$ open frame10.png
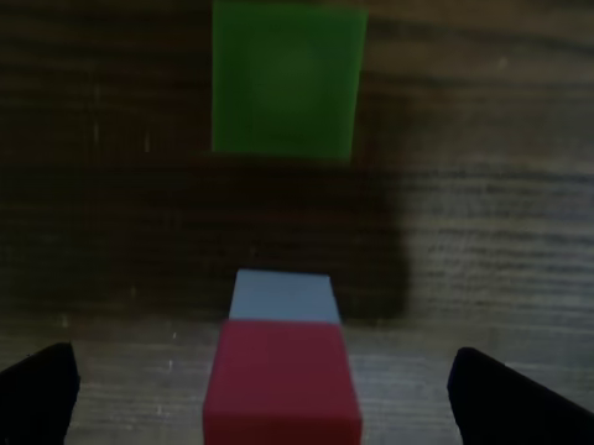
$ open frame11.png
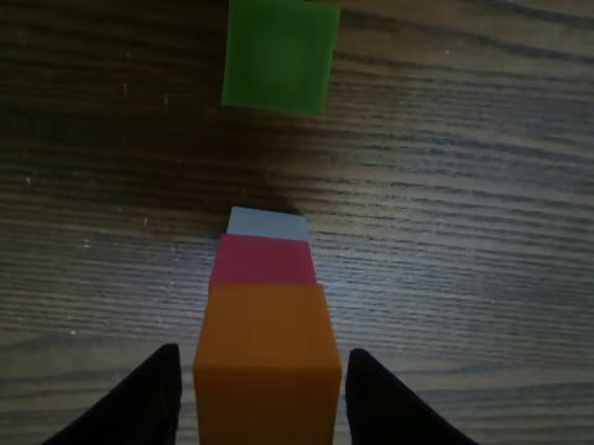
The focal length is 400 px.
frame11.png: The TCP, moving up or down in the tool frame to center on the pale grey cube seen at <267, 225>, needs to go 0.6 in up.
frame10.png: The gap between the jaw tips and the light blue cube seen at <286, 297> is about 0.7 in.
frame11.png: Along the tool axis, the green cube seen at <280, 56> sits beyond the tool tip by 1.4 in.
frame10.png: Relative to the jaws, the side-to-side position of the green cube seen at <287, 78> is 0.2 in right.
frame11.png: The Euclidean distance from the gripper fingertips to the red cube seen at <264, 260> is 1.1 in.
